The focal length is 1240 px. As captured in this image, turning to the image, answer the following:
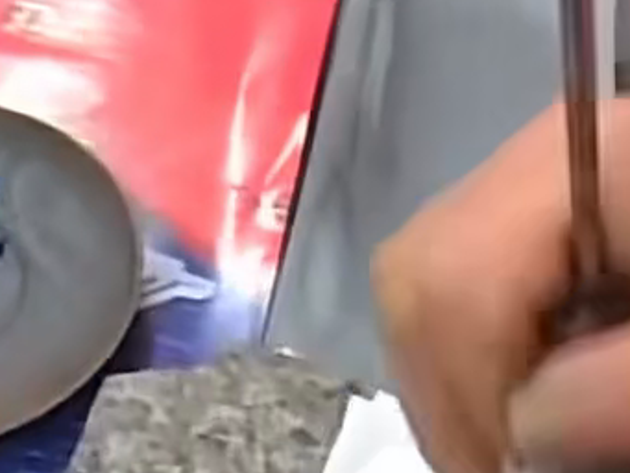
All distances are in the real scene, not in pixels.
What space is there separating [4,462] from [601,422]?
0.528ft

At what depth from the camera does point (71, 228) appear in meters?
0.346

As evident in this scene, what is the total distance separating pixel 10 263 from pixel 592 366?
0.187m

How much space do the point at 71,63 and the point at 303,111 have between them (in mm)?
80

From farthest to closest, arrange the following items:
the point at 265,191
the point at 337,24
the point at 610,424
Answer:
the point at 337,24 → the point at 265,191 → the point at 610,424

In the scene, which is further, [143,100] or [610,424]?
[143,100]

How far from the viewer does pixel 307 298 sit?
0.344m

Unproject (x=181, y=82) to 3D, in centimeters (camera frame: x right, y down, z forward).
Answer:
(-4.5, -5.2, 41.4)

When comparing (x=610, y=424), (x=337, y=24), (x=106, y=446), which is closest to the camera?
(x=610, y=424)

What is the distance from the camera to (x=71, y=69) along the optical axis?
0.402 metres

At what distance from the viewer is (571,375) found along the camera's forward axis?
8.30 inches

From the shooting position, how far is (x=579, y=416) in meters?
0.212

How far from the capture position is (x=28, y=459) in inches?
12.19

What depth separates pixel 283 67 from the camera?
0.406 metres

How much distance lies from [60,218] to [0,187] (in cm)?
2.1

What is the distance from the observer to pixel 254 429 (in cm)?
29.9

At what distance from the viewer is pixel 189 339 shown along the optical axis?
340 millimetres

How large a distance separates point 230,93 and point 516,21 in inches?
4.25

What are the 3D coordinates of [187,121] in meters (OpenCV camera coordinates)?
(-0.041, -0.037, 0.399)

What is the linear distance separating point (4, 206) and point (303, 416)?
0.370 feet

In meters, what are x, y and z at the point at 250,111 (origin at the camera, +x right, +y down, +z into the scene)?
(-0.021, -0.040, 0.392)

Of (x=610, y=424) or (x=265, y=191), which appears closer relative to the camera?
(x=610, y=424)
